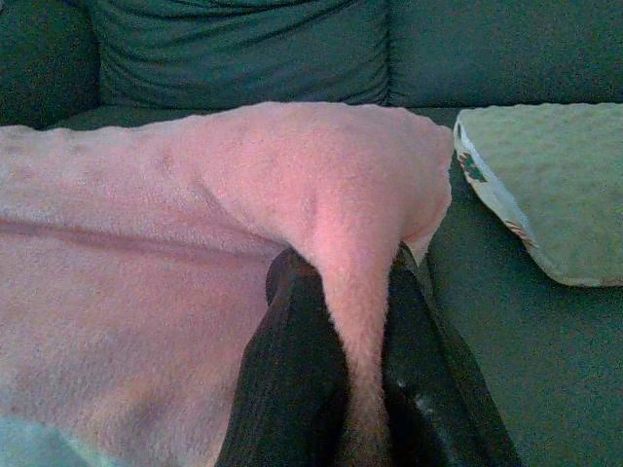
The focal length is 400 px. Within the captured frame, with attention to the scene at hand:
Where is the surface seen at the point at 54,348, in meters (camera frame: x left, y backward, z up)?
(0.057, -0.085, -0.026)

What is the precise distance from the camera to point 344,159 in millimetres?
79

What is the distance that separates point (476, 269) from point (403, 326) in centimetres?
21.9

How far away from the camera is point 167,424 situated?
7.7 centimetres

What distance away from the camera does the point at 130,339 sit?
8.9 centimetres

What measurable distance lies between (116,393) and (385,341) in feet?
0.191

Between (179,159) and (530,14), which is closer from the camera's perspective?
(179,159)

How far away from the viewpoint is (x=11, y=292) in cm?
10.0

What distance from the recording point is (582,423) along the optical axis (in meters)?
0.200

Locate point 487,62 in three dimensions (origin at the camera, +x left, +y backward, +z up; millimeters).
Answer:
(-254, -554, 243)

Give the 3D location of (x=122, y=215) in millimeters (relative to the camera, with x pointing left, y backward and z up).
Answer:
(56, -114, 5)

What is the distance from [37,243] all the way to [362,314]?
0.347 feet

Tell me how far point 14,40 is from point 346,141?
0.663 meters

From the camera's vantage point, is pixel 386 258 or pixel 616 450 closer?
pixel 386 258

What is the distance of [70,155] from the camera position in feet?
0.444

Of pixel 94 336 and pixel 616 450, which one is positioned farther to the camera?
pixel 616 450

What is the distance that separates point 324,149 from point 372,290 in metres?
0.034

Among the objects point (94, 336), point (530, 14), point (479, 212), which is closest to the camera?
point (94, 336)

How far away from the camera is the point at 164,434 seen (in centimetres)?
7.6

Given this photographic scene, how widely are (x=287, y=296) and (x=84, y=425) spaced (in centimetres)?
5.2

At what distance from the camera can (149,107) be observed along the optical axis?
24.23 inches

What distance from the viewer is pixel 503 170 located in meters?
0.291

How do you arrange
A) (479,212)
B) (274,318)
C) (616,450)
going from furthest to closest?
1. (479,212)
2. (616,450)
3. (274,318)
